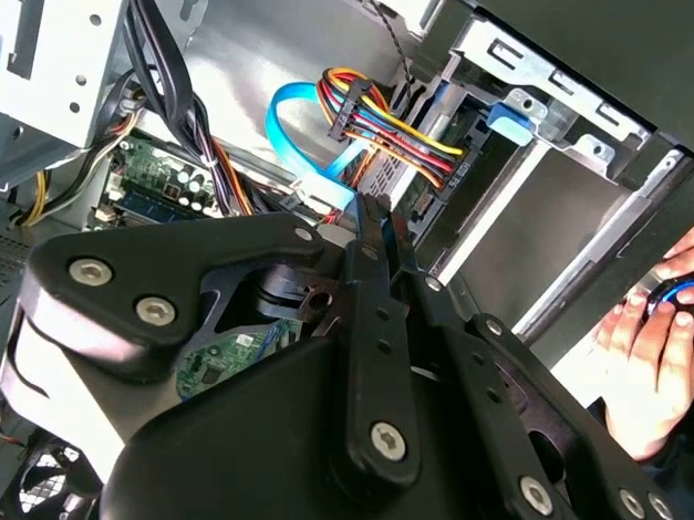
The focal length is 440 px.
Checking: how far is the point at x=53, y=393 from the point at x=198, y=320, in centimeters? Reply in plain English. The distance of the point at x=53, y=393 from the point at x=198, y=320 is about 2.5 centimeters.
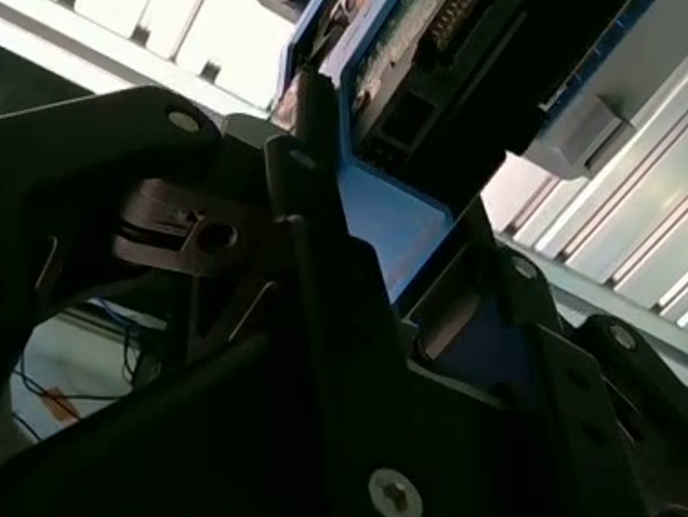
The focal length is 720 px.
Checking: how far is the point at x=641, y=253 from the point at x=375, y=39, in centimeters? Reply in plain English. The distance of the point at x=641, y=253 from the point at x=375, y=39 is about 34.6 centimeters.
